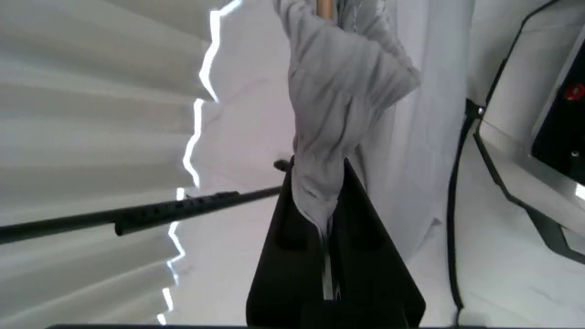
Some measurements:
Please report the distance between the lens and the surface at (200, 274). Answer: 142.7 cm.
Measure how far the surface at (581, 204) and the surface at (502, 297) are from each other. Answer: 40.9 cm.
How far does the camera sit from the surface at (502, 297)? Answer: 82.5 cm.
Tell me if the surface at (173, 235) is beyond 60 cm from the camera. Return a boolean. Answer: True
Say the depth of the surface at (468, 225). Answer: 86.1 cm.
